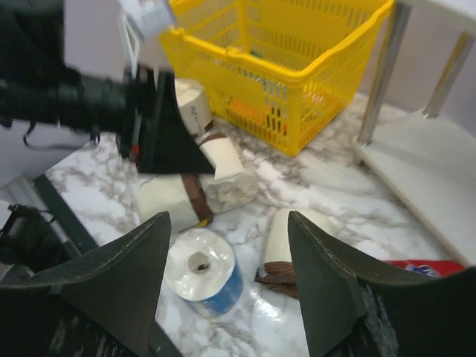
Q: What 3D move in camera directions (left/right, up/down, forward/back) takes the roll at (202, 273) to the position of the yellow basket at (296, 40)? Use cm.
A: Right 20.2 cm, up 50.1 cm, forward 33.9 cm.
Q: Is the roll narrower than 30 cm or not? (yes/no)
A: Yes.
